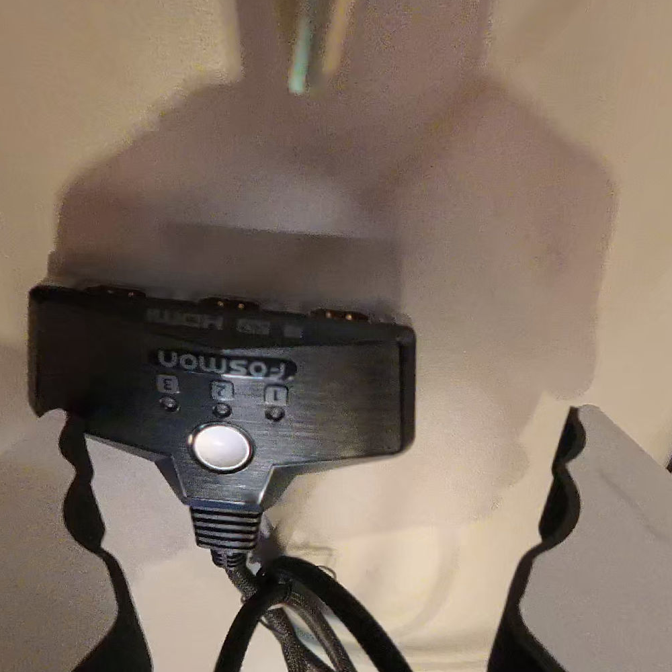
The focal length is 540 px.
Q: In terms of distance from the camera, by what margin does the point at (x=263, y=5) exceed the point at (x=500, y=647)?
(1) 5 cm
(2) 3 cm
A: (1)
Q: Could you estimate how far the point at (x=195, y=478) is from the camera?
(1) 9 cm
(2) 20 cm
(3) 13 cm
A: (3)
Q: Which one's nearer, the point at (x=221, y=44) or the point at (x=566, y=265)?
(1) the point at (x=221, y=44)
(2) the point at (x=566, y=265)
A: (1)
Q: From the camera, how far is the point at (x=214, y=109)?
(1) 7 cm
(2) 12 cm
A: (2)
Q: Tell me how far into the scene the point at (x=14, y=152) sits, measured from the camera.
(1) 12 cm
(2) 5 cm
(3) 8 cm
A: (1)
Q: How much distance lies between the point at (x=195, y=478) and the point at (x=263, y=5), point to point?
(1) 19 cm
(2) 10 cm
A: (2)
